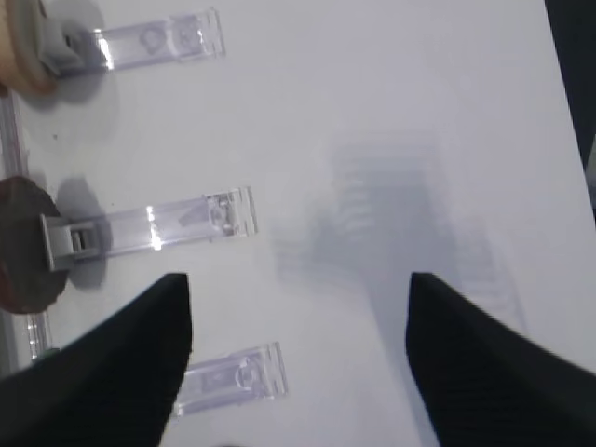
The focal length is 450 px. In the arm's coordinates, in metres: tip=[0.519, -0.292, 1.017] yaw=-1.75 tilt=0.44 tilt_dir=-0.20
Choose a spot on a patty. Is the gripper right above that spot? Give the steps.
Patty: at (19, 246)
Spot straight below the gripper: (293, 260)
Error right in the image ~ -0.165 m
Error up in the image ~ 0.012 m
Image right, in the arm's axes = (cos(yaw), sin(yaw)) = (cos(-1.75), sin(-1.75)) = (-0.178, -0.984)
Image up, in the arm's axes = (-sin(yaw), cos(yaw)) = (0.984, -0.178)
Move = error right * image right + error up * image up = -0.165 * (-0.178, -0.984) + 0.012 * (0.984, -0.178) = (0.041, 0.160) m
New position = tip + move = (0.519, -0.292) + (0.041, 0.160) = (0.560, -0.132) m
Length of the move = sqrt(0.041**2 + 0.160**2) = 0.165 m
Lined up (within 0.02 m)? 0.165 >= 0.02, so no
